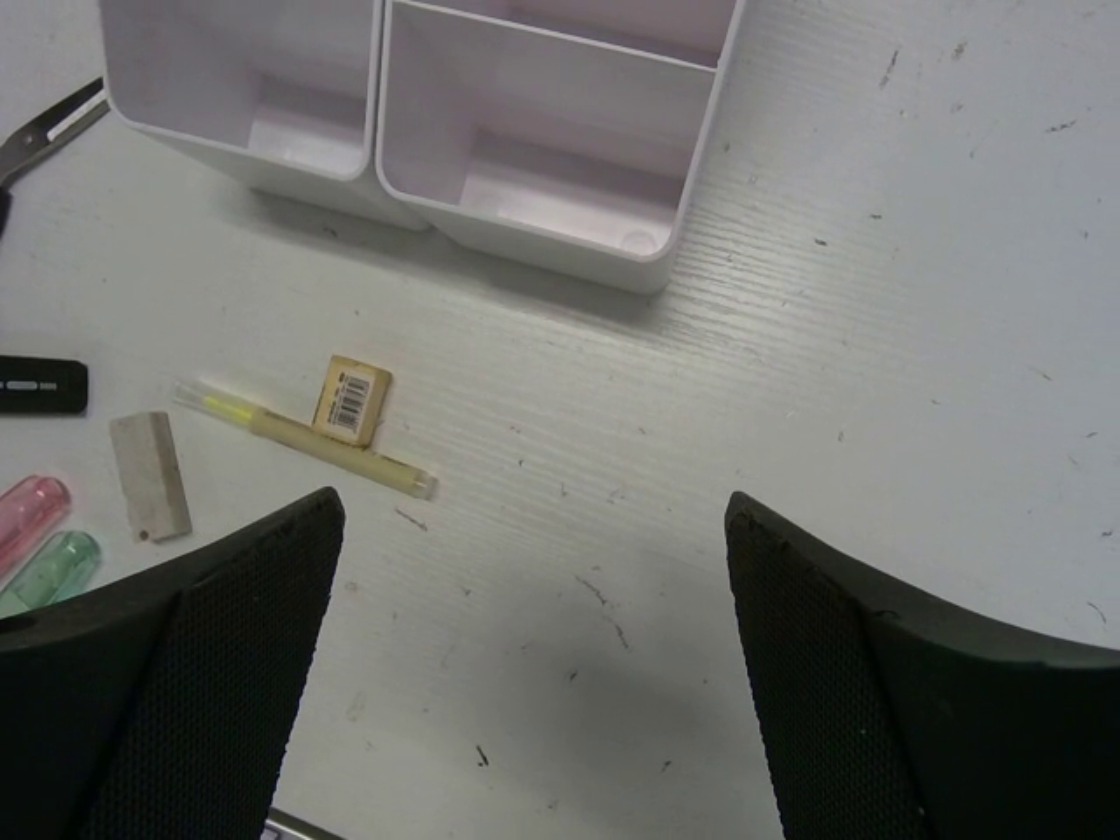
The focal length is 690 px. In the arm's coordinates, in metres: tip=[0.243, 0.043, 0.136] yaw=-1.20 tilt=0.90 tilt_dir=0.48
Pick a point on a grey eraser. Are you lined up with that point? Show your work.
Grey eraser: at (146, 459)
Going straight down, the gripper lands at: (589, 472)
Error right in the picture ≈ -0.189 m
Error up in the picture ≈ 0.004 m
Picture right, in the arm's axes = (cos(yaw), sin(yaw)) = (cos(-1.20), sin(-1.20)) = (0.362, -0.932)
Picture up, in the arm's axes = (-sin(yaw), cos(yaw)) = (0.932, 0.362)
Move = error right × picture right + error up × picture up = -0.189 × (0.362, -0.932) + 0.004 × (0.932, 0.362) = (-0.065, 0.178) m
Target = tip + move = (0.243, 0.043) + (-0.065, 0.178) = (0.178, 0.221) m
Length of the move = √((-0.065)² + 0.178²) = 0.189 m
Lined up (within 0.02 m)? 0.189 ≥ 0.02, so no
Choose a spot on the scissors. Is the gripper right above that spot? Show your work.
Scissors: at (60, 123)
Going straight down, the gripper lands at: (589, 472)
Error right in the picture ≈ -0.236 m
Error up in the picture ≈ 0.152 m
Picture right, in the arm's axes = (cos(yaw), sin(yaw)) = (cos(-1.20), sin(-1.20)) = (0.362, -0.932)
Picture up, in the arm's axes = (-sin(yaw), cos(yaw)) = (0.932, 0.362)
Move = error right × picture right + error up × picture up = -0.236 × (0.362, -0.932) + 0.152 × (0.932, 0.362) = (0.056, 0.275) m
Target = tip + move = (0.243, 0.043) + (0.056, 0.275) = (0.299, 0.318) m
Length of the move = √(0.056² + 0.275²) = 0.281 m
Lined up (within 0.02 m)? 0.281 ≥ 0.02, so no
